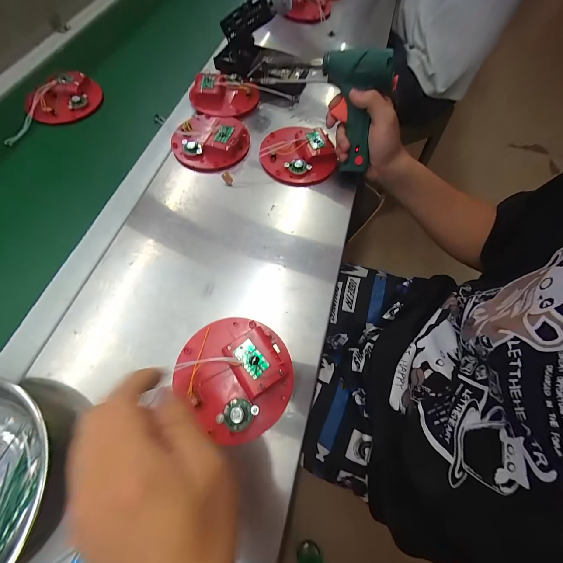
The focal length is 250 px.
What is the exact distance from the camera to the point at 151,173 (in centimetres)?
40.6

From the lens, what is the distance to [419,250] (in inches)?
40.70

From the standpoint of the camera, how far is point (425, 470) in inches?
10.99

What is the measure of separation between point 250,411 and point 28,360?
0.252 metres

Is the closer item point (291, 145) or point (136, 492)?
point (136, 492)

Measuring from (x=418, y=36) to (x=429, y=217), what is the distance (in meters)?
0.678

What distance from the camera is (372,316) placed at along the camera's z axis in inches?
16.62

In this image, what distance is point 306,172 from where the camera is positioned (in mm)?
388

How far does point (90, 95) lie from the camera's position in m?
0.458

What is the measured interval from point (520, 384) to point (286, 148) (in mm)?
385

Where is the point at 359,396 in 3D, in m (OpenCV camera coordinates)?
(0.114, 0.169, 0.373)

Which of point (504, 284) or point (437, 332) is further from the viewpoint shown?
point (437, 332)

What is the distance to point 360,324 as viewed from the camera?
1.408 ft

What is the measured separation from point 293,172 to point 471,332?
1.051ft

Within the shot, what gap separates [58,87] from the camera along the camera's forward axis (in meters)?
0.450

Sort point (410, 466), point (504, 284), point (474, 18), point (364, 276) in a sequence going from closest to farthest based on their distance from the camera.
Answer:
point (410, 466)
point (504, 284)
point (364, 276)
point (474, 18)

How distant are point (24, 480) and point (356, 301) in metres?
0.438

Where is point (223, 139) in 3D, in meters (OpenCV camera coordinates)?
(-0.088, -0.216, 0.387)

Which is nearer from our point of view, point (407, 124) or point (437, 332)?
point (437, 332)

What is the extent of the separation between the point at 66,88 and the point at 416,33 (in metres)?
0.870

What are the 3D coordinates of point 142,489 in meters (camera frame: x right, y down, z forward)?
(-0.069, 0.103, 0.126)

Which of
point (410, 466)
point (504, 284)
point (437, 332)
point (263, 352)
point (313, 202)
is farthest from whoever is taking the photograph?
point (313, 202)

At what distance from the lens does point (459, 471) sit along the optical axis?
0.848 feet
